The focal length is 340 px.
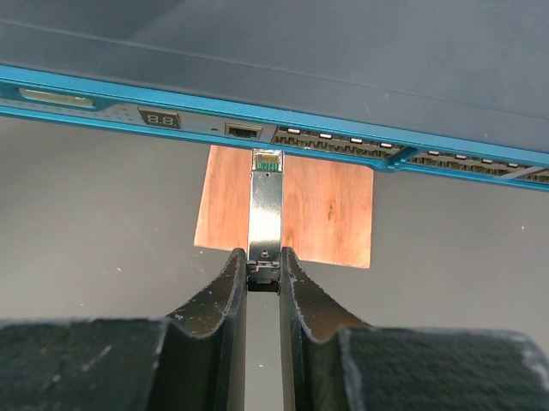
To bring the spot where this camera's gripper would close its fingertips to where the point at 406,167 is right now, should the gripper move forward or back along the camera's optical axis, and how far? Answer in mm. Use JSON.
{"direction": "forward", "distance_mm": 24}

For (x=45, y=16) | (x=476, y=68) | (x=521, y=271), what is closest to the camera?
(x=45, y=16)

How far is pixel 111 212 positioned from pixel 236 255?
1.020 feet

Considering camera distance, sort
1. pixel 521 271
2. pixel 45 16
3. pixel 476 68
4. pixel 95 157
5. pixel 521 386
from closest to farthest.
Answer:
pixel 521 386 < pixel 45 16 < pixel 476 68 < pixel 95 157 < pixel 521 271

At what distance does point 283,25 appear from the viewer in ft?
0.44

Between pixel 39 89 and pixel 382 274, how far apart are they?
41.3 cm

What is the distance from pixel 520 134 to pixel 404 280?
333 millimetres

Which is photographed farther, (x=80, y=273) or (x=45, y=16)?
(x=80, y=273)

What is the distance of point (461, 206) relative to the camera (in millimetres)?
487

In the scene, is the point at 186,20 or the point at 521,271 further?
the point at 521,271

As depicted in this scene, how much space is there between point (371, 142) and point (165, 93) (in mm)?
88

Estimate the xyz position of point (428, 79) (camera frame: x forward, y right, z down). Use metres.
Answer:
(0.140, 0.065, -0.054)

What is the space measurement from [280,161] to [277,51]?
43 mm

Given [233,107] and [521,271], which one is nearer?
[233,107]

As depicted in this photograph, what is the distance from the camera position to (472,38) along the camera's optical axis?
14.8 centimetres

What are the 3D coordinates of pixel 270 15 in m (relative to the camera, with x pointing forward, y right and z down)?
(0.133, -0.001, -0.077)

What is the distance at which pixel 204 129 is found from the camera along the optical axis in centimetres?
15.3

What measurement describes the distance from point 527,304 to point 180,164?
52.1 centimetres

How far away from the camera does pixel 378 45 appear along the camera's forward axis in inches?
5.46

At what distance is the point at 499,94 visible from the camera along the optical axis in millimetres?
145

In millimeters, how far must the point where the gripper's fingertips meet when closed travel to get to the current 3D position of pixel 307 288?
51

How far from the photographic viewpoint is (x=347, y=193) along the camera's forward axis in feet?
1.46

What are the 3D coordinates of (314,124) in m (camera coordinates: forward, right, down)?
(0.128, 0.015, -0.032)

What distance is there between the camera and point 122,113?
0.14 meters

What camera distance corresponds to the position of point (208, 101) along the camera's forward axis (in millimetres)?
123

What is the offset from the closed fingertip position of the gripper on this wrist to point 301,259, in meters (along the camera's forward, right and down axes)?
(0.267, 0.037, 0.044)

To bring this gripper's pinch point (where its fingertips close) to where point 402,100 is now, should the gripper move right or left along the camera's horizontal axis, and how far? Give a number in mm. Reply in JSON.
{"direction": "right", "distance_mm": 56}
